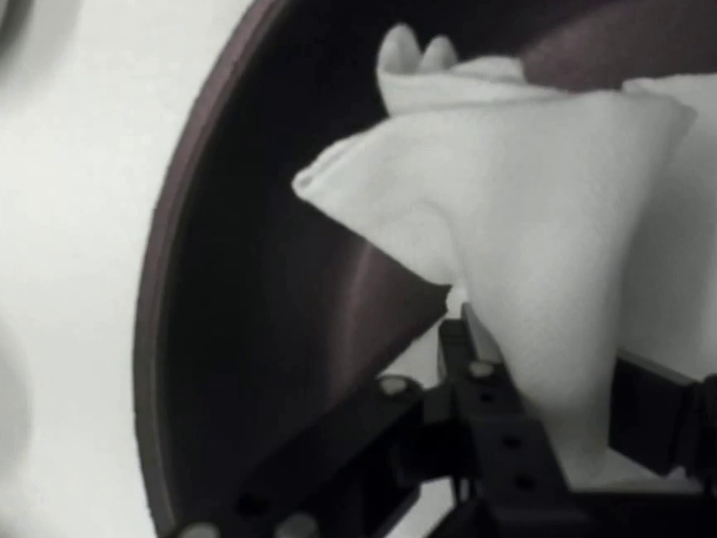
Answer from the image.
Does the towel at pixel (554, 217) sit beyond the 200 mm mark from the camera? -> No
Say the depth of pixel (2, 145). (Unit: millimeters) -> I'd estimate 231 mm.
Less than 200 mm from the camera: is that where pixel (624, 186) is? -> Yes
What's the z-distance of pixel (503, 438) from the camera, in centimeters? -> It's about 9.5 cm away.
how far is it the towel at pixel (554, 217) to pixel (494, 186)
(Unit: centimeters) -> Approximately 1.5 cm.
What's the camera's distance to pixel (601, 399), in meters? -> I'd say 0.128 m.
